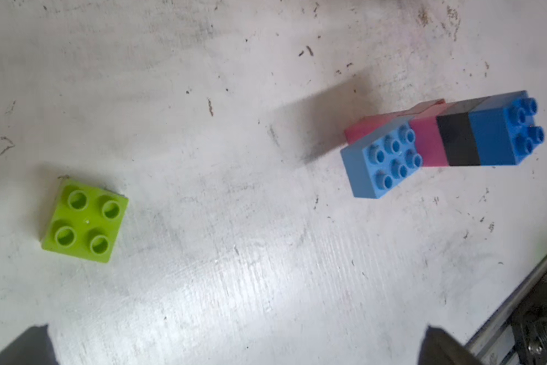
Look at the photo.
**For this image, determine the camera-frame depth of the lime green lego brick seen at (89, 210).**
roughly 17.9 centimetres

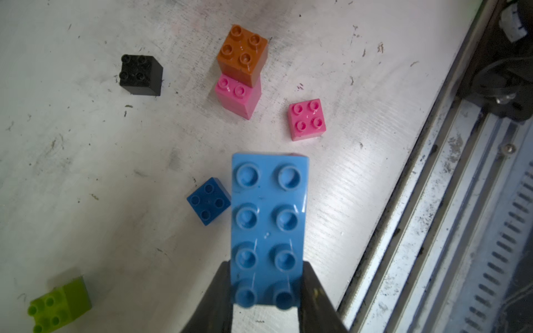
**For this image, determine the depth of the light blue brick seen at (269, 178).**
roughly 8.1 centimetres

